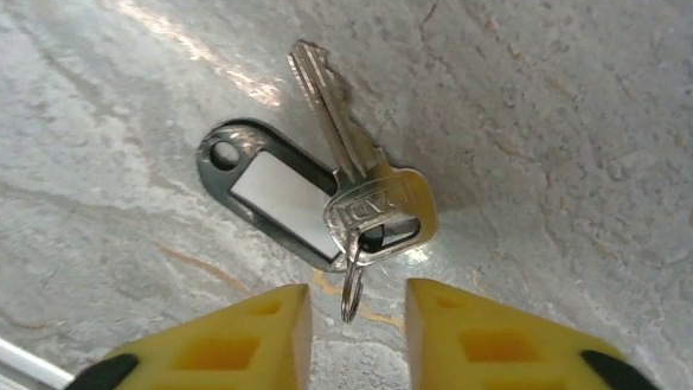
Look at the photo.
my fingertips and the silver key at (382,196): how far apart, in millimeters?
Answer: 23 mm.
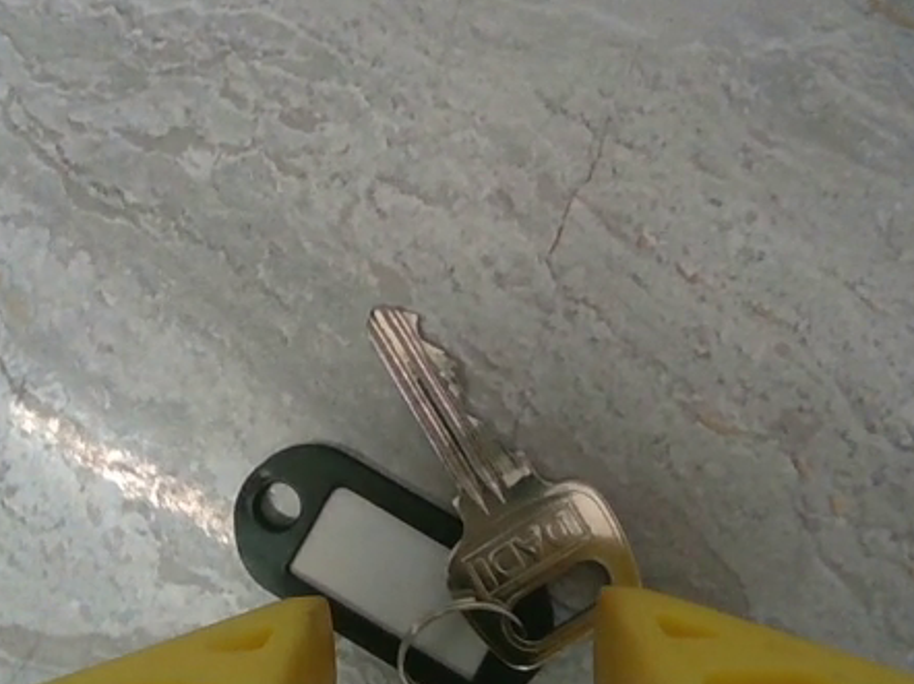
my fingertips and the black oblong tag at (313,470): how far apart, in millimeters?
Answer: 34 mm.
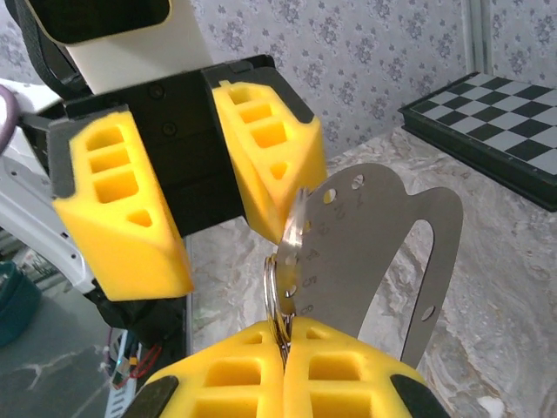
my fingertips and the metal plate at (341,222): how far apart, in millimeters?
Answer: 41 mm.
